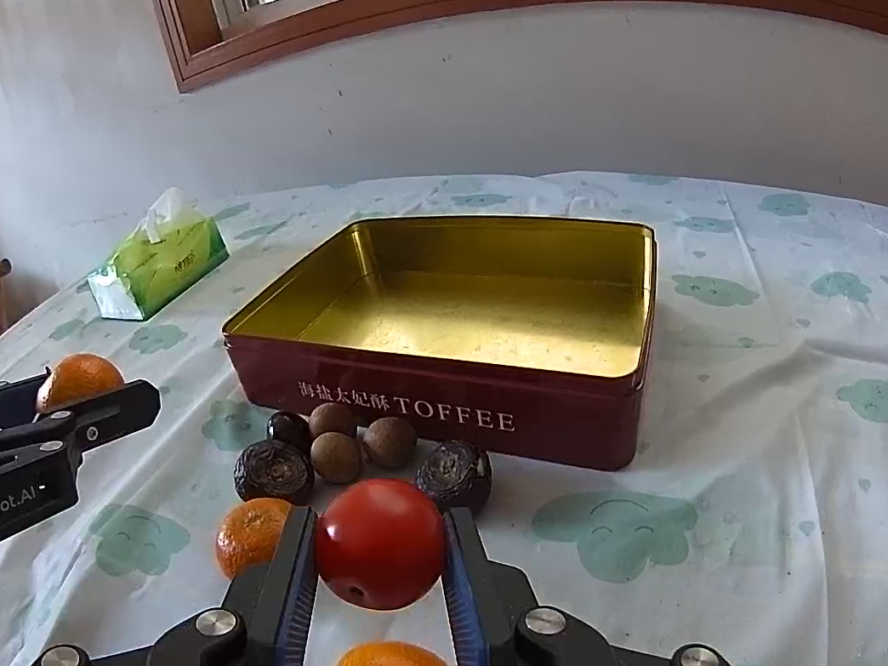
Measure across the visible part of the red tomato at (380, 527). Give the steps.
Actual size ≈ 3.0 cm
Edge pixels: (380, 479), (380, 610)
Size in pixels = 610 - 479 = 131 px
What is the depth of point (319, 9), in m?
0.66
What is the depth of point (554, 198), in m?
0.50
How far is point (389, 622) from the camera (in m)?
0.19
